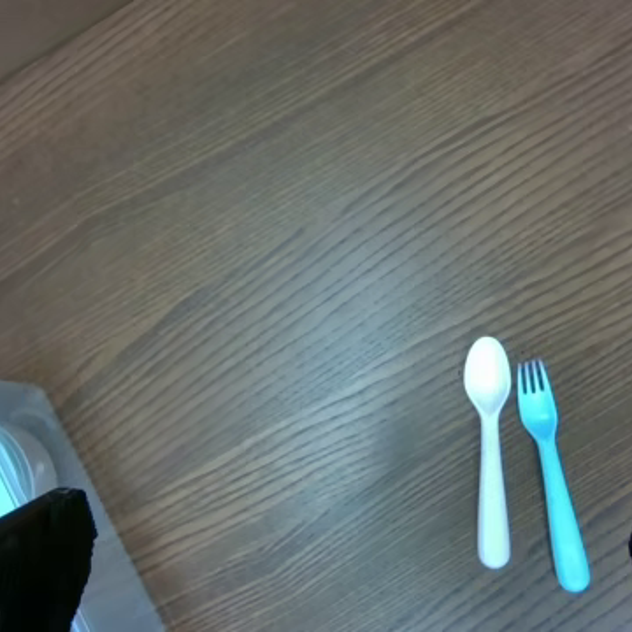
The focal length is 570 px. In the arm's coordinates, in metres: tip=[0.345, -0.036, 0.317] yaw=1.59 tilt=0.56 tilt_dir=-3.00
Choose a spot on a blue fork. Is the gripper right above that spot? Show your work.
Blue fork: at (536, 394)
Where the gripper would land: (388, 416)
Offset right in the image ≈ 0.105 m
Offset up in the image ≈ 0.017 m
Image right, in the arm's axes = (cos(yaw), sin(yaw)) = (cos(1.59), sin(1.59)) = (-0.019, 1.000)
Image up, in the arm's axes = (-sin(yaw), cos(yaw)) = (-1.000, -0.019)
Move = offset right · image right + offset up · image up = 0.105 · (-0.019, 1.000) + 0.017 · (-1.000, -0.019) = (-0.019, 0.105) m
Target = tip + move = (0.345, -0.036) + (-0.019, 0.105) = (0.326, 0.069) m
Distance to move = √((-0.019)² + 0.105²) = 0.107 m
Lined up (within 0.02 m)? 0.107 ≥ 0.02, so no
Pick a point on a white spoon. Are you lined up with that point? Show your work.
White spoon: at (488, 367)
Where the gripper would land: (388, 416)
Offset right in the image ≈ 0.072 m
Offset up in the image ≈ 0.036 m
Image right, in the arm's axes = (cos(yaw), sin(yaw)) = (cos(1.59), sin(1.59)) = (-0.019, 1.000)
Image up, in the arm's axes = (-sin(yaw), cos(yaw)) = (-1.000, -0.019)
Move = offset right · image right + offset up · image up = 0.072 · (-0.019, 1.000) + 0.036 · (-1.000, -0.019) = (-0.037, 0.071) m
Target = tip + move = (0.345, -0.036) + (-0.037, 0.071) = (0.308, 0.035) m
Distance to move = √((-0.037)² + 0.071²) = 0.080 m
Lined up (within 0.02 m)? 0.080 ≥ 0.02, so no
